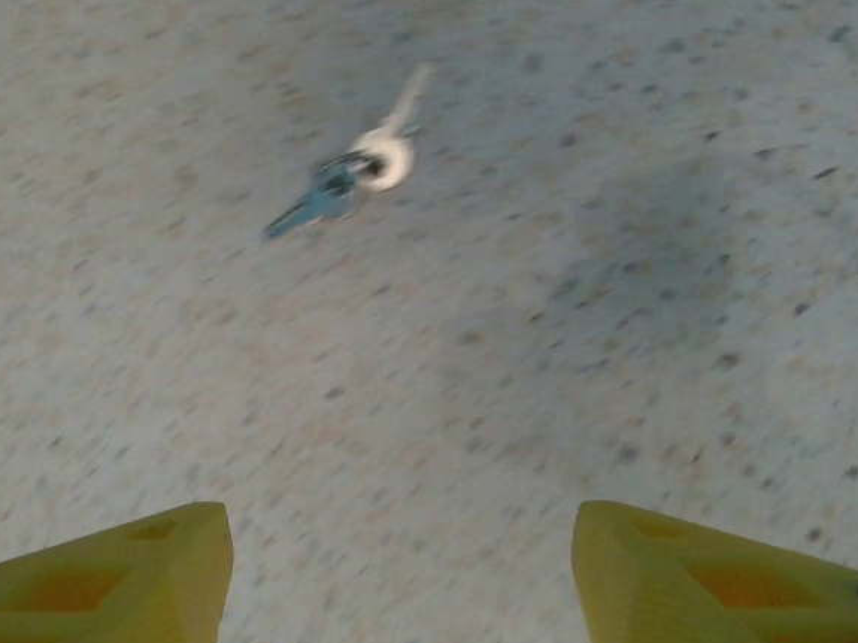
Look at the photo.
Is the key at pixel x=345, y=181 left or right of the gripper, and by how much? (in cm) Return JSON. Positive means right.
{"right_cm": -1.3}
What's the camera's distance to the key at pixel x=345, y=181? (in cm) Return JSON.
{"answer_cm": 14.3}
